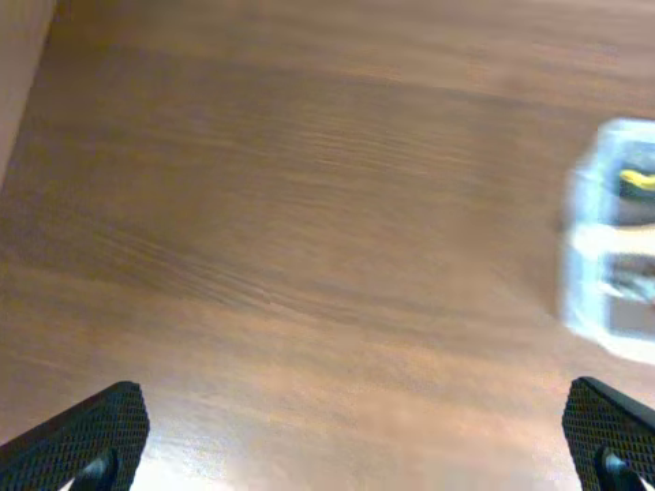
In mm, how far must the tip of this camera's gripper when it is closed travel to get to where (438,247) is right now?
372

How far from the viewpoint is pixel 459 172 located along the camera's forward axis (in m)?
0.459

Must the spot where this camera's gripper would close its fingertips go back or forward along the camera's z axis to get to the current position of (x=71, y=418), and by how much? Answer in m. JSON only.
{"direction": "back", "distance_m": 0.017}

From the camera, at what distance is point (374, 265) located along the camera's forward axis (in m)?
0.456

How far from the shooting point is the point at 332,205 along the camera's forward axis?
0.472 metres

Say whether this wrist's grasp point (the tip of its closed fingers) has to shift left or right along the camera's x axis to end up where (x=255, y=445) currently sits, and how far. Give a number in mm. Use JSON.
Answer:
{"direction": "left", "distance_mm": 76}

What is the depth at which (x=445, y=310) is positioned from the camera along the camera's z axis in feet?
1.438

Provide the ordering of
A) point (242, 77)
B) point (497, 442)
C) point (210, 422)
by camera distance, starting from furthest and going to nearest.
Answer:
point (242, 77) > point (210, 422) > point (497, 442)

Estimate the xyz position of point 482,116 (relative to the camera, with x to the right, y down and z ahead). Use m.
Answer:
(0.167, -0.138, 0.465)

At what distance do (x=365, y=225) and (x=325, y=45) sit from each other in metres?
0.214

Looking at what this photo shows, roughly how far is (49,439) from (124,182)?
485 mm

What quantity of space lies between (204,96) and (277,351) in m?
0.297

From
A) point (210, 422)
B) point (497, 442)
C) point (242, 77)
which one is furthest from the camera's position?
point (242, 77)

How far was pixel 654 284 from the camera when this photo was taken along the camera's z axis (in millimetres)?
413

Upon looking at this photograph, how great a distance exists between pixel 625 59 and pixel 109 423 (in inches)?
22.31

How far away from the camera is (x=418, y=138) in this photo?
0.471 m

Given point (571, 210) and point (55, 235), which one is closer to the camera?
point (571, 210)

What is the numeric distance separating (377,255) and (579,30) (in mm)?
334

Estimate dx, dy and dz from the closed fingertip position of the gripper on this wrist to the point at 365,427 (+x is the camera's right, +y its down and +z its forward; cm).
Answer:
(3.2, 14.5, 33.6)

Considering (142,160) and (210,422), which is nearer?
(210,422)

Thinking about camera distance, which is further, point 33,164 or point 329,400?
point 33,164

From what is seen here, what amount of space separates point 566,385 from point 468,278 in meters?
0.138

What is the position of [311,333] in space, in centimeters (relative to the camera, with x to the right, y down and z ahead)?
(-1.5, 9.0, 45.3)

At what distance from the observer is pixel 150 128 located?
0.516 m

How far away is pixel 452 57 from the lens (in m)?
0.480

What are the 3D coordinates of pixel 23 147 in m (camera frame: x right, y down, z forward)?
(-0.349, -0.113, 0.534)

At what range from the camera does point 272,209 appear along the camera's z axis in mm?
480
